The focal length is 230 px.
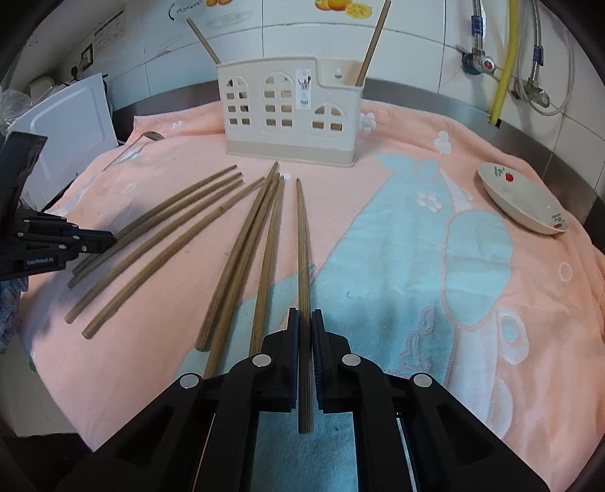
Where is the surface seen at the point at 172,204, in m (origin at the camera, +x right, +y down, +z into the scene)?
(-0.145, -0.059, 0.228)

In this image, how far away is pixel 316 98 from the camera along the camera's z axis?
0.22 meters

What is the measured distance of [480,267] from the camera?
163 mm

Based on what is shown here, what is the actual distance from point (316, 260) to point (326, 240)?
0.02m

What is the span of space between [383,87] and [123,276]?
447mm

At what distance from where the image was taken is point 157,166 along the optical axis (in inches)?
12.10

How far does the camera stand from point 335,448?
8.6 centimetres

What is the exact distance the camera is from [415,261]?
0.555ft

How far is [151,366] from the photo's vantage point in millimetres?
111

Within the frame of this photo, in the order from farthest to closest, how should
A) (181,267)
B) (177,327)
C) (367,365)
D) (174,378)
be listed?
(181,267) > (177,327) > (174,378) > (367,365)

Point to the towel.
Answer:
(378, 235)

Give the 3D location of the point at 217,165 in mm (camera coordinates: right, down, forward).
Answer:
(-116, -128, 290)

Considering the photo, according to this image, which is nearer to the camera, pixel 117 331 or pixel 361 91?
pixel 117 331

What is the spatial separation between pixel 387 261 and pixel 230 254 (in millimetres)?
119

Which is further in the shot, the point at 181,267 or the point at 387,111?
the point at 387,111

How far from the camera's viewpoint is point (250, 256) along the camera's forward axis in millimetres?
173

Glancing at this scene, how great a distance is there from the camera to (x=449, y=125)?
0.30 meters

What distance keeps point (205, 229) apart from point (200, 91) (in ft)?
1.28
